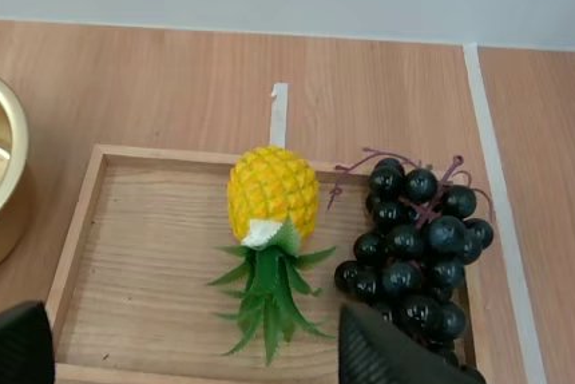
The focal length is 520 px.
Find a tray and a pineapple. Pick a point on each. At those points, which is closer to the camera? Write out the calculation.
Tray: pixel (143, 274), depth ~ 33.7 cm
Pineapple: pixel (269, 214), depth ~ 29.7 cm
Compare the depths: 29.7 < 33.7
Closer to the camera: pineapple
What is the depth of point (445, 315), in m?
0.273
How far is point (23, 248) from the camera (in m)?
0.355
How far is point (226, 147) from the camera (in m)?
0.399
